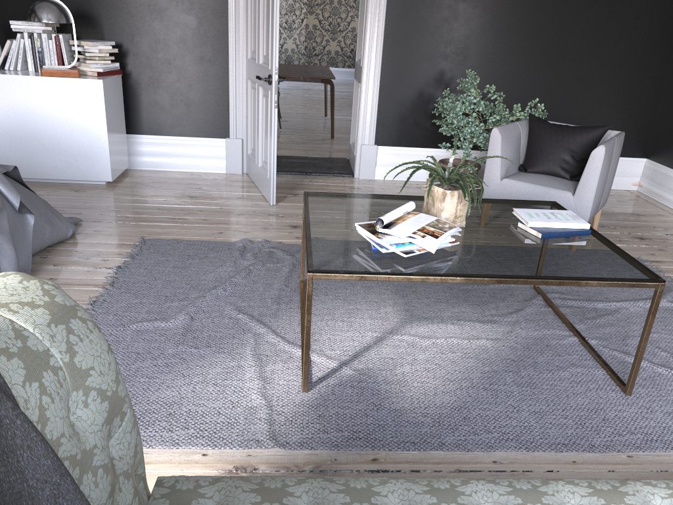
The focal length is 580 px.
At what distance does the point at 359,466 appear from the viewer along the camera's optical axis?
2.07 metres

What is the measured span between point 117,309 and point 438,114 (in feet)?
10.8

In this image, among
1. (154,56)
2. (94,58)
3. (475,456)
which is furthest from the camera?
(154,56)

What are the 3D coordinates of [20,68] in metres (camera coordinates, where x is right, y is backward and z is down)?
(-2.66, -4.91, -1.65)

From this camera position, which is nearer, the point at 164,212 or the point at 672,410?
the point at 672,410

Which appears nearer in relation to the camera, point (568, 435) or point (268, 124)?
point (568, 435)

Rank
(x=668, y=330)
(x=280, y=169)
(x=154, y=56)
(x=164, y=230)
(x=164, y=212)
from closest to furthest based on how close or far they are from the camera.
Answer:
(x=668, y=330)
(x=164, y=230)
(x=164, y=212)
(x=154, y=56)
(x=280, y=169)

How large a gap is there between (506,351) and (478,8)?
3682 millimetres

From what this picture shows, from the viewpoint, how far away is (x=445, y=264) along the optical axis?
2373 mm

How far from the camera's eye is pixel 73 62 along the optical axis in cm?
475

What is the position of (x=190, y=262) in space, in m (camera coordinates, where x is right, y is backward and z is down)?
(-0.91, -3.63, -0.01)

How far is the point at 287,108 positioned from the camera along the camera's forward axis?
9779mm

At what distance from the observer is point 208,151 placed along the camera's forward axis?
18.3ft

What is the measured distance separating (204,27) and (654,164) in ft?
14.8

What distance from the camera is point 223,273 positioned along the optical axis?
138 inches

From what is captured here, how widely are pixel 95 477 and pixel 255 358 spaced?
1.61 m

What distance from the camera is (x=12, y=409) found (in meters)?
0.78

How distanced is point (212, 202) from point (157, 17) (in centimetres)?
179

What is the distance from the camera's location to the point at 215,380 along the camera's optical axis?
2489 mm

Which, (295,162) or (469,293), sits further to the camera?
(295,162)

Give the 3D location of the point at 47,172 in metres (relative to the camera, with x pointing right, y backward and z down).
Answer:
(-2.45, -4.94, -0.78)

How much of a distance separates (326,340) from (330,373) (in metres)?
0.29

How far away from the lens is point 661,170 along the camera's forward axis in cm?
566
